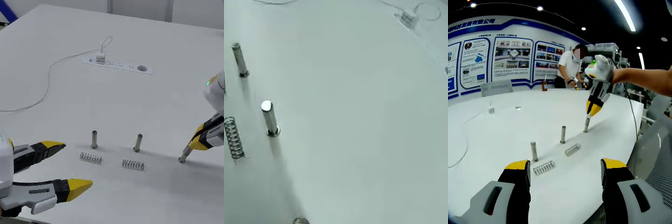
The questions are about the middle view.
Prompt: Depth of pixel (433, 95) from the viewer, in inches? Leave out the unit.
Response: 12

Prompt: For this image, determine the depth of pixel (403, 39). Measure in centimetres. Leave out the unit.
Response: 38

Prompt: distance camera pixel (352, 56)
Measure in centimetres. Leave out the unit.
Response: 31

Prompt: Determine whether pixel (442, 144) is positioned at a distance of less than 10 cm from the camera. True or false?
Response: False.

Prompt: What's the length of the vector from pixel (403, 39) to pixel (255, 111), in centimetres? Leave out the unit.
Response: 35

